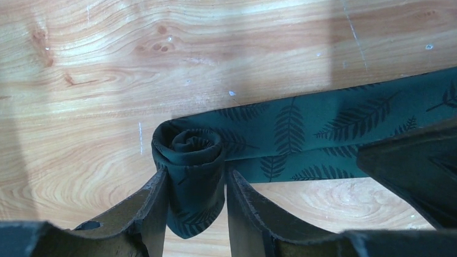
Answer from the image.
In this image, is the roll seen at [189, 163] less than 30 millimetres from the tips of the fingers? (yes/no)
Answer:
yes
